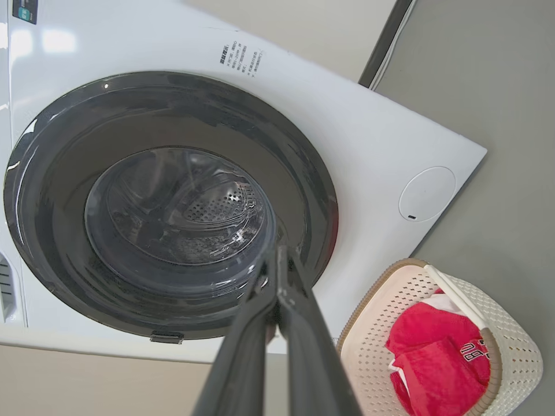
depth of the spot at pixel x=79, y=58
[cm]
30.9
what's the real distance the spot at pixel x=278, y=193 to the spot at pixel x=108, y=256
[cm]
32.1
please estimate depth for the spot at pixel x=55, y=51
[cm]
30.4
checking depth order, the spot at pixel x=333, y=144 or the spot at pixel x=108, y=256 nearer the camera?
spot at pixel x=333, y=144
How far away from the viewer does the spot at pixel x=166, y=217 sit, in cm?
48.7
From the camera's point of view, is the spot at pixel x=171, y=275 or the spot at pixel x=278, y=193 farther away?
spot at pixel x=171, y=275
How far is the spot at pixel x=55, y=51 to the spot at pixel x=333, y=144, in cm?
35.5
